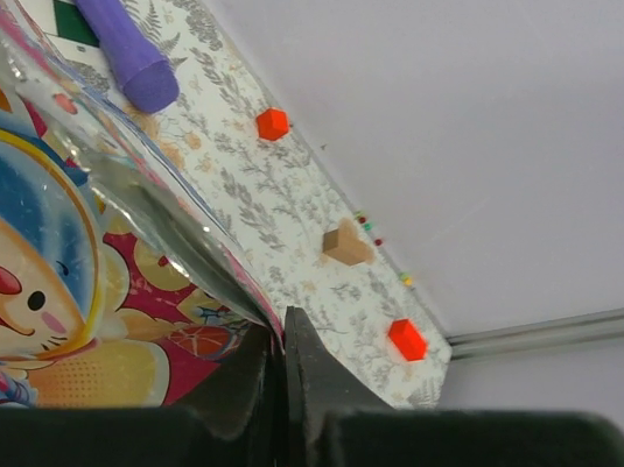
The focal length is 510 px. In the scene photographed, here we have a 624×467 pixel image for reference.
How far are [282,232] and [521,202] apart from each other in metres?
0.279

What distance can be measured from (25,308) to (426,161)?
530 mm

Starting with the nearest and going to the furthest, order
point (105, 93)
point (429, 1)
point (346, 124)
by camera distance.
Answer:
point (105, 93)
point (429, 1)
point (346, 124)

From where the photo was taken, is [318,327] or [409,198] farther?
[409,198]

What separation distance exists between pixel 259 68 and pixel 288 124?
0.245 feet

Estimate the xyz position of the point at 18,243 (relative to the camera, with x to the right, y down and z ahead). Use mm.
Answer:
(-78, 3, 129)

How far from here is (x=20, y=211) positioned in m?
0.125

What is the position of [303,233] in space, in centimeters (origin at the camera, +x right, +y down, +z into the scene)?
(-1.0, 0.1, 57.7)

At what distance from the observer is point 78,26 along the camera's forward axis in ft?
1.430

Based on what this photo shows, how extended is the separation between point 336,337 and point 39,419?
1.794 feet

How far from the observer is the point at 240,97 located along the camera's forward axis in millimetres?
567

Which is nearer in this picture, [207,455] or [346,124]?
[207,455]

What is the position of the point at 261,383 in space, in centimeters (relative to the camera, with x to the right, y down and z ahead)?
(-0.9, 2.7, 8.9)

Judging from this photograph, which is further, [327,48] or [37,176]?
[327,48]

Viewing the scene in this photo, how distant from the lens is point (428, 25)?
0.514m

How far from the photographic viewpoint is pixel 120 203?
0.399ft

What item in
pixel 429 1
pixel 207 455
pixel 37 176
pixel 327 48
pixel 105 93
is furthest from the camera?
pixel 327 48

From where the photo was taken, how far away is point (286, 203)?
1.877 feet

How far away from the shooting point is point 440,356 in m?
0.713

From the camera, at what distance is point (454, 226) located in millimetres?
651

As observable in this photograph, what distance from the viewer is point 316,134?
0.643 meters

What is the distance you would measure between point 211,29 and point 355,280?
0.334 metres

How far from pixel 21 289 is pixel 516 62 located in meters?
0.498
